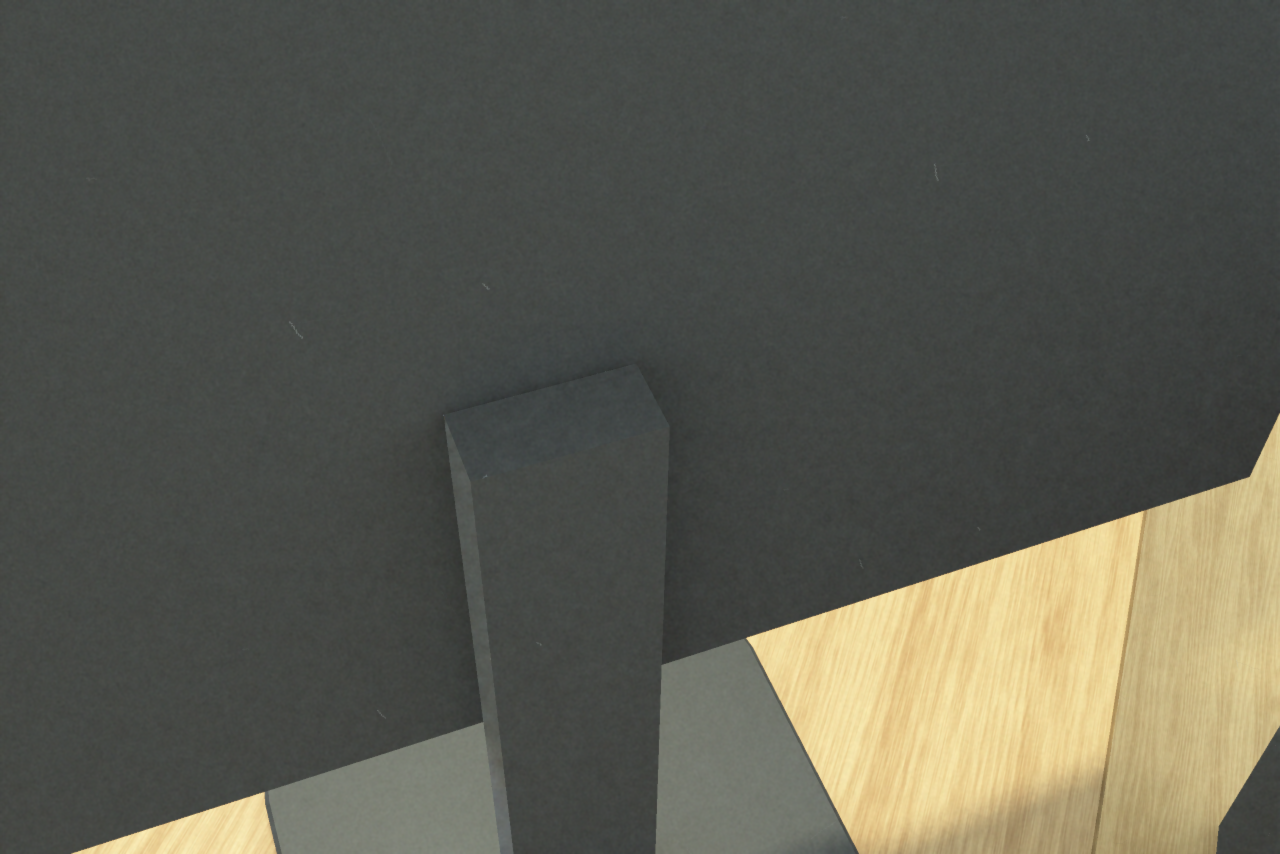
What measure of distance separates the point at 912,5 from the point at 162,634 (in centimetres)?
26.4

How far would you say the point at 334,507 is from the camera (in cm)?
41.8

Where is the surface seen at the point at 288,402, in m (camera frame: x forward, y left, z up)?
(0.384, 0.089, 0.006)

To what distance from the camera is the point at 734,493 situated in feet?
1.580

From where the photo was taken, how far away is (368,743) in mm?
507

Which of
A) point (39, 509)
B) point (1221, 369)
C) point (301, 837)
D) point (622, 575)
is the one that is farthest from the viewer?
point (301, 837)

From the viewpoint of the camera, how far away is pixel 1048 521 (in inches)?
22.33

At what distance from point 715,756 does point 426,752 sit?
12.2 cm

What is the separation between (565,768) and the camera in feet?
1.680

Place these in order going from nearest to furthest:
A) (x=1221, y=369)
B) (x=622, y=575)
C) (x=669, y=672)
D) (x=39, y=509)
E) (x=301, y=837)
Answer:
(x=39, y=509), (x=622, y=575), (x=1221, y=369), (x=301, y=837), (x=669, y=672)

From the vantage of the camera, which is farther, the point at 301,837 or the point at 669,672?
the point at 669,672

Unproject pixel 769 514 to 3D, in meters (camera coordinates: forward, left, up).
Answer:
(0.497, -0.042, -0.029)

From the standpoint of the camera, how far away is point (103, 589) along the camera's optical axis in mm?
407

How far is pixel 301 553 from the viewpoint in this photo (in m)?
0.426

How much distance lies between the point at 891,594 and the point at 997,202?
31.7 cm

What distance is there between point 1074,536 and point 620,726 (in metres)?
0.319

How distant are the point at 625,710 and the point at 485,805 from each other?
0.152 m

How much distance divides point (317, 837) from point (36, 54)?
40.0cm

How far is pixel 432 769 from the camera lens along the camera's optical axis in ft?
2.087

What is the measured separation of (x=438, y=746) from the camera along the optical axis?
644 mm

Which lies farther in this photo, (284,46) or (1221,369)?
(1221,369)

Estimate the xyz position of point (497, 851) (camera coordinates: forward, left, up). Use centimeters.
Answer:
(61.2, 5.7, -17.1)
